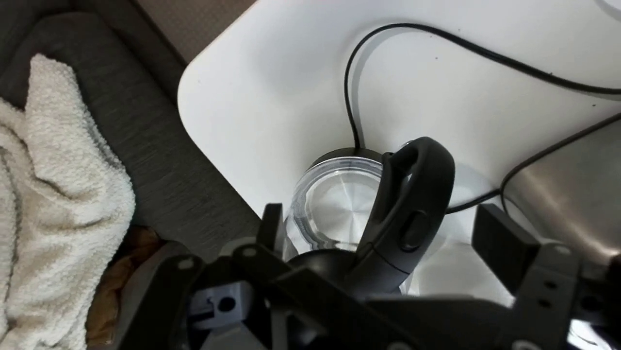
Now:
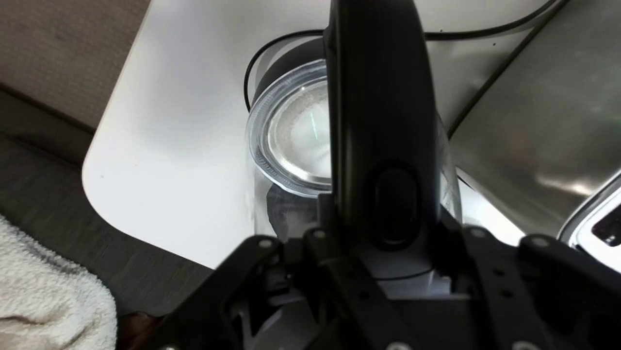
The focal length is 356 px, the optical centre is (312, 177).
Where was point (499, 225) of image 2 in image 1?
hidden
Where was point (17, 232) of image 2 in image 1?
[85, 110]
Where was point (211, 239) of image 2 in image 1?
[260, 177]
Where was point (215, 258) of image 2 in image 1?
[255, 196]
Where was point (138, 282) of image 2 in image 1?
[161, 200]
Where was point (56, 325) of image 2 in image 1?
[80, 205]
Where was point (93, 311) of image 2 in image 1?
[114, 208]
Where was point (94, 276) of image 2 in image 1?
[128, 177]
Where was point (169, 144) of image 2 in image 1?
[267, 77]
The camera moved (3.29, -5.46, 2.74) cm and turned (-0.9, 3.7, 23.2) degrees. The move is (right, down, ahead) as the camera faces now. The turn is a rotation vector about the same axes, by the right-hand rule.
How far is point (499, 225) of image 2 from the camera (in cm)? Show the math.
Same point in image 1: hidden, so can't triangulate
Estimated depth: about 48.6 cm
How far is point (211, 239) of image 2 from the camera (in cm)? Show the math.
Same point in image 1: (260, 177)
Lens distortion: small
Corrected for the turn = (260, 177) rotated by (0.9, -3.7, -23.2) degrees = (240, 197)
Disparity in y = 197 - 239 = -42 px
Pixels from centre = 197 - 177 = 20 px
Depth = (focal length * move down - pixels from centre * move ahead) / disparity = (356 * (-5.46) - 20 * 2.74) / (-42) = (-1943.76 - 54.8) / (-42) = -1998.56 / (-42) = 47.6 cm
